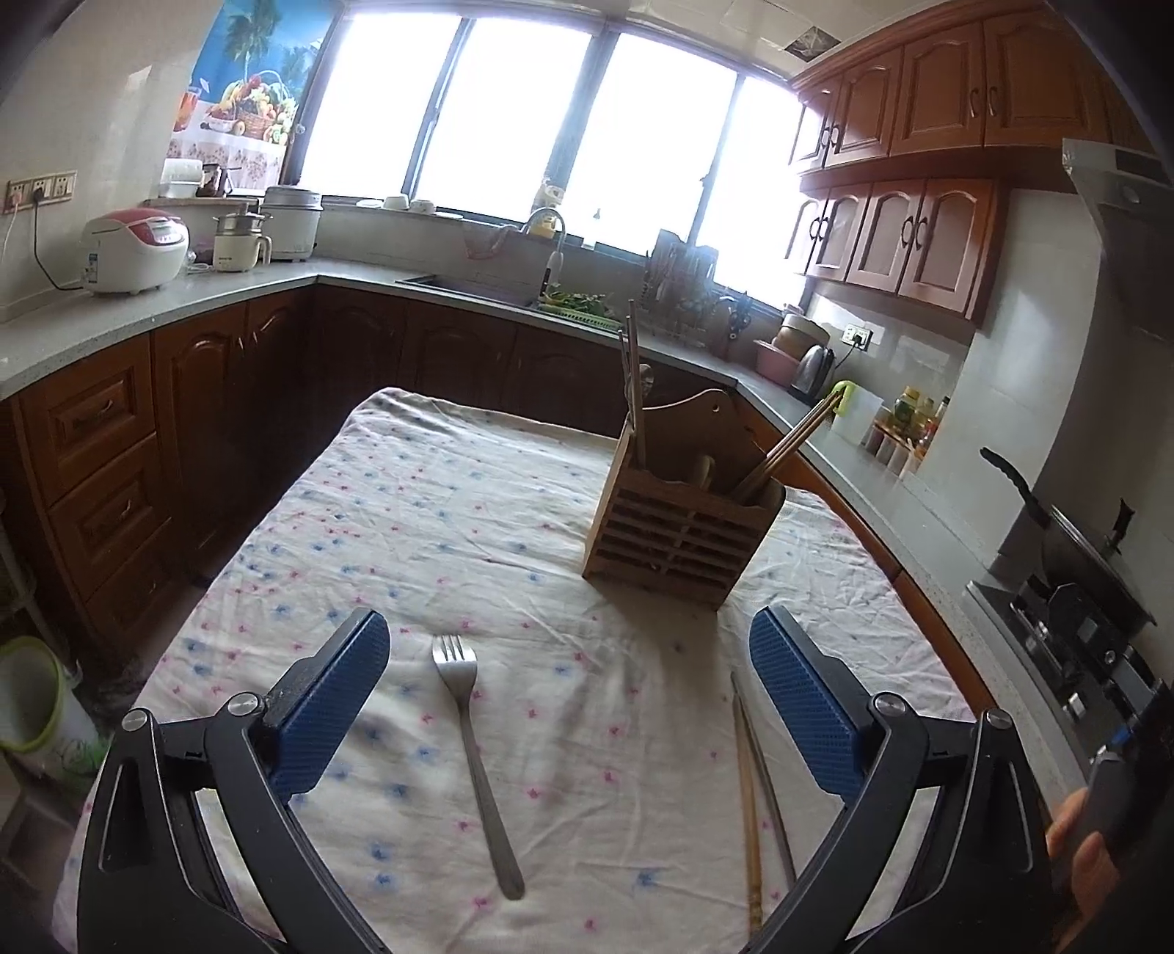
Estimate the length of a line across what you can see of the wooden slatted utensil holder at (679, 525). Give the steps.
Physical size: about 18.9 cm
Edges: (661, 591), (726, 395)
Apparent size = sqrt((726 - 661)^2 + (591 - 395)^2) = 206 px
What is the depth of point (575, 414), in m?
1.44
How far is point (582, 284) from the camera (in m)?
1.72
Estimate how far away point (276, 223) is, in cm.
123.3
